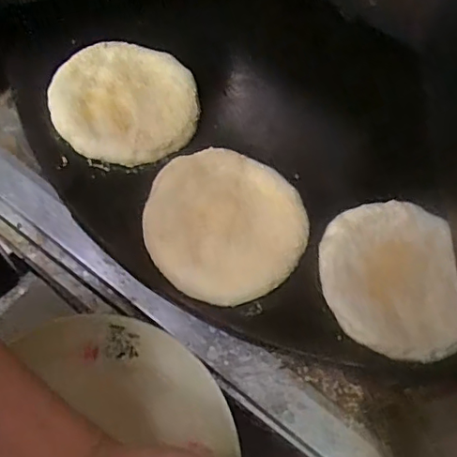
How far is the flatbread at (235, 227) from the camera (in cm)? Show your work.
Endpoints: (142, 227), (309, 227)
True size ≈ 14.8 cm
Size in pixels = 309 - 142 = 167 px
Focal length ≈ 560 px
Distance from the camera = focal length * true size / size in pixels = 560 * 14.8 / 167 = 49.6 cm
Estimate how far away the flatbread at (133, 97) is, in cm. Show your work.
Endpoints: (47, 105), (200, 105)
True size ≈ 15.2 cm
Size in pixels = 200 - 47 = 153 px
Distance from the camera = focal length * true size / size in pixels = 560 * 15.2 / 153 = 55.6 cm
